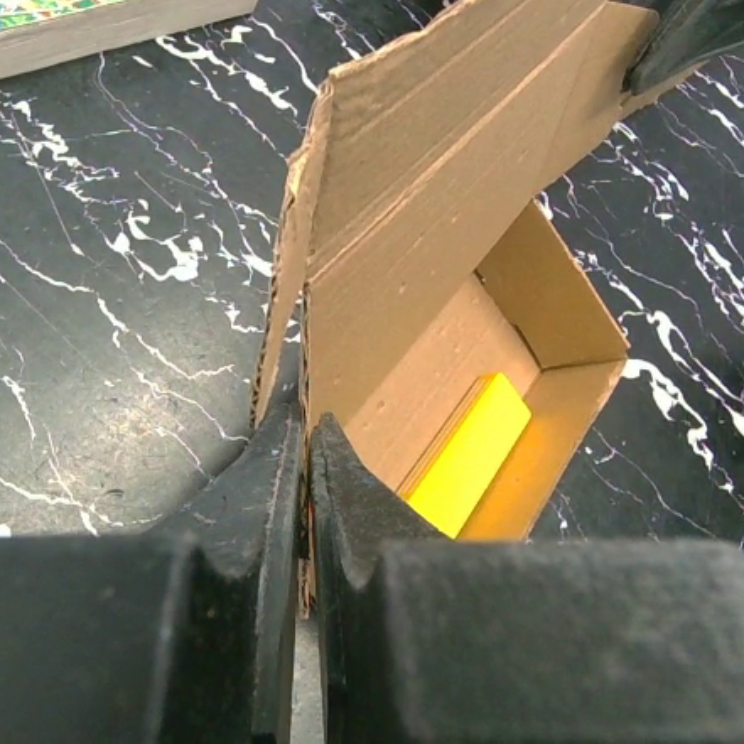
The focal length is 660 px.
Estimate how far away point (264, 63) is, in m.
0.367
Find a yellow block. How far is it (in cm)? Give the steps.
Position in the image: (458, 466)
Edge pixels: (440, 431), (497, 470)
Apparent size = √((497 - 440)² + (470 - 431)²) = 69 px
Real size ≈ 3.1 cm
Distance from the camera = focal length · real size / apparent size = 660 · 3.1 / 69 = 29.7 cm
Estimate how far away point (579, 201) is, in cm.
41.5
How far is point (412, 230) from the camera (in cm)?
16.1
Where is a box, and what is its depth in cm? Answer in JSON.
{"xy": [451, 247], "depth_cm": 20.2}
